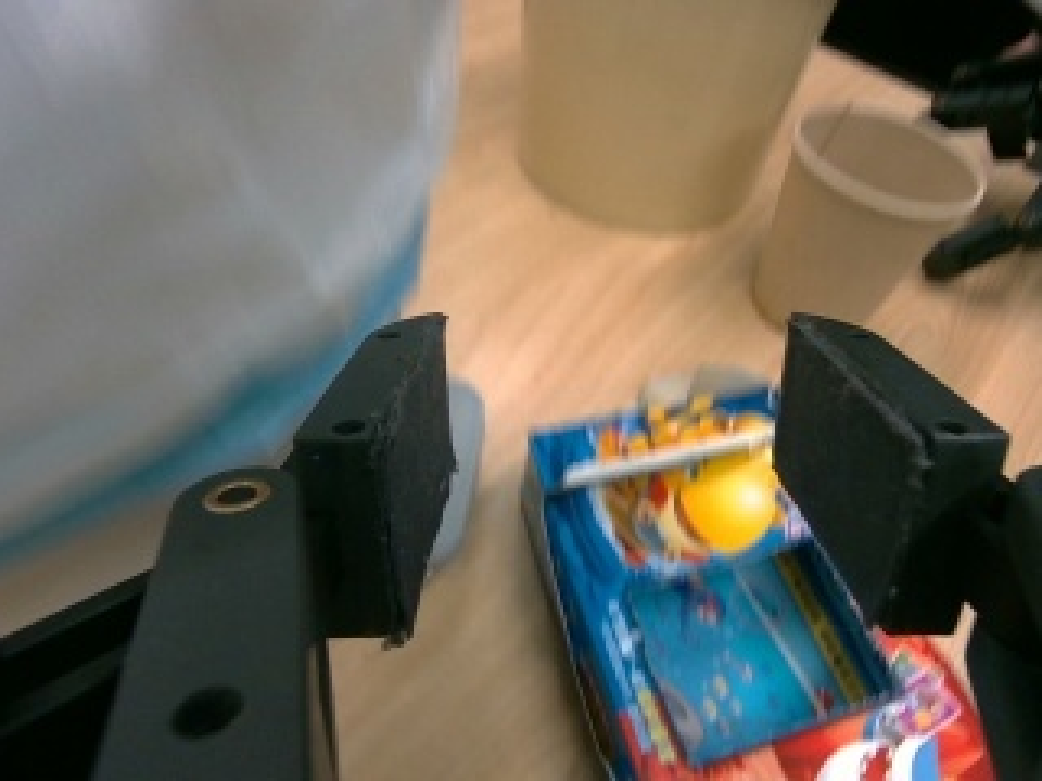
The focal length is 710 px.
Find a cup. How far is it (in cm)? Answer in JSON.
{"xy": [659, 76], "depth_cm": 28.9}
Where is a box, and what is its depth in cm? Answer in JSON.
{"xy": [740, 685], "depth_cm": 21.8}
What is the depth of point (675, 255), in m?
0.351
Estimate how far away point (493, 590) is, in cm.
22.9
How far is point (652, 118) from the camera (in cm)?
30.6
